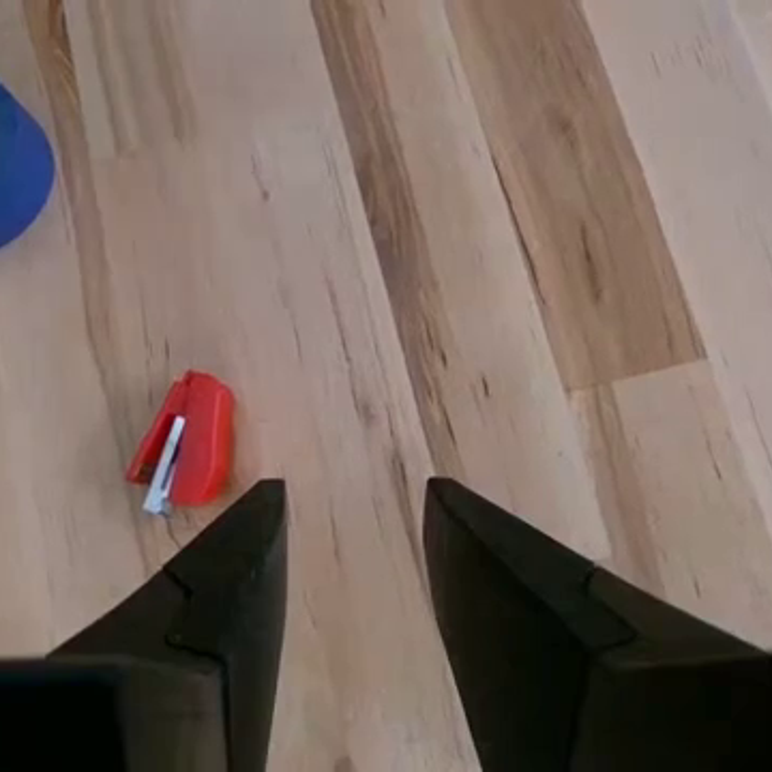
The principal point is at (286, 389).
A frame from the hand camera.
Q1. hey, could you tell me where the small red stapler is compared to the gripper's fingertips? i'd like x, y, z in millimeters, with the camera's axes being x right, y down, z forward.
A1. (-44, 4, 96)

